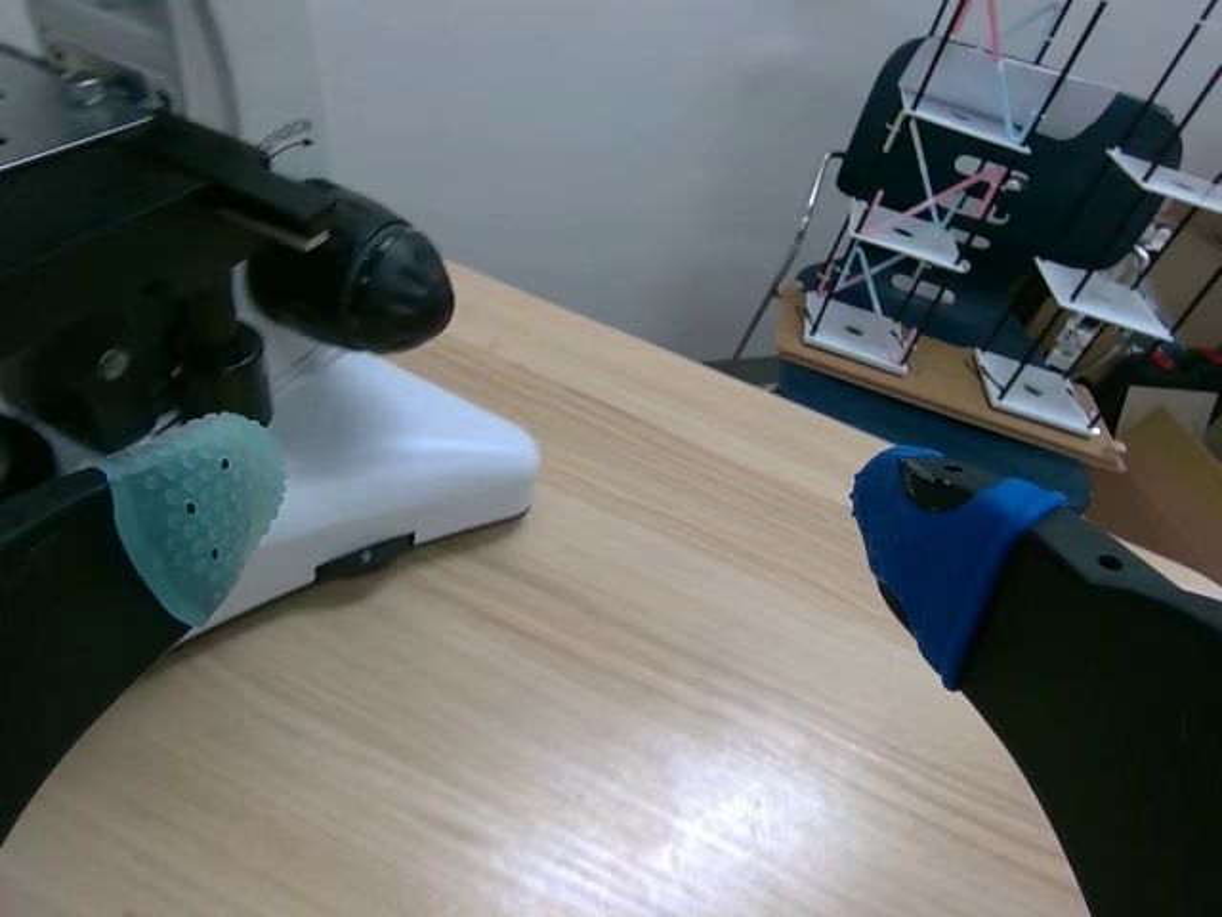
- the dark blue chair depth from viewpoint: 108 cm
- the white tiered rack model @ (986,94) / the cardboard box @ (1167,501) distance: 88 cm
